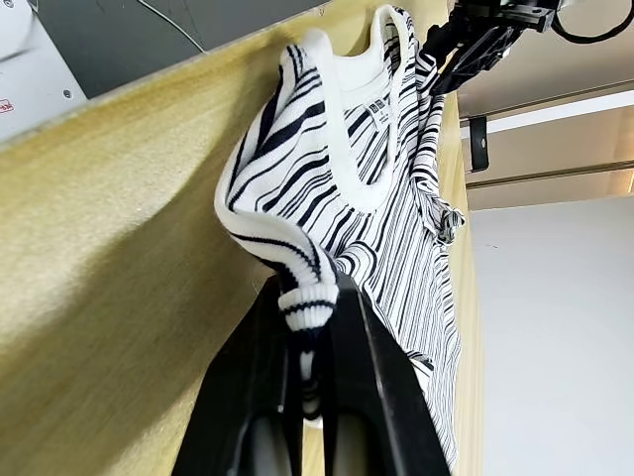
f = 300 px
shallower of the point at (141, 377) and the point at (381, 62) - The point at (141, 377).
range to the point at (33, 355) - 6.0 centimetres.
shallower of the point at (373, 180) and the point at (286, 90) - The point at (286, 90).
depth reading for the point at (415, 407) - 5.5 centimetres.
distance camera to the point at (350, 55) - 18.8 centimetres.
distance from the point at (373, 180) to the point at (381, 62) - 7.7 centimetres.
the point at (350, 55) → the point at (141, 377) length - 20.3 centimetres.
